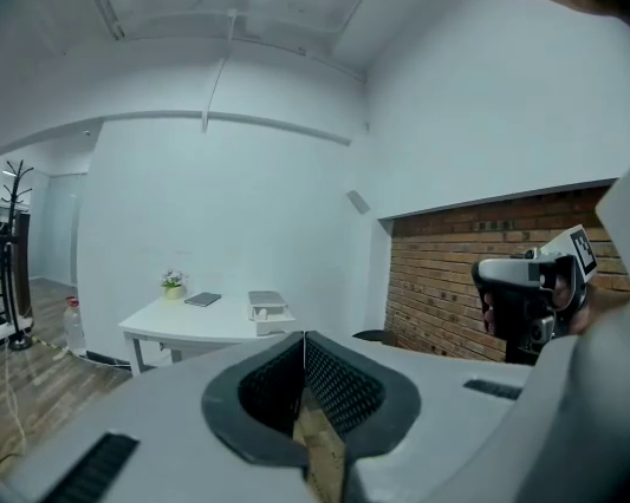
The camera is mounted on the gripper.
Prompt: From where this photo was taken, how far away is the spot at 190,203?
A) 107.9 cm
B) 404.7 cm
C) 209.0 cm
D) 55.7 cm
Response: A

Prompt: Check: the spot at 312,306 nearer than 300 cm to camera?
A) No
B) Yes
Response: B

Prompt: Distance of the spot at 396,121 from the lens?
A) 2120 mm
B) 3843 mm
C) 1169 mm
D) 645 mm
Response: C

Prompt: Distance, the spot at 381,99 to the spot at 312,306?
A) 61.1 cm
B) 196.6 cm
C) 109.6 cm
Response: B

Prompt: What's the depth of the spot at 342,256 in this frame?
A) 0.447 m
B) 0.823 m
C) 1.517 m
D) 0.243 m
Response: C

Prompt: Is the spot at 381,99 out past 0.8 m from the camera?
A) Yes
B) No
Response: A

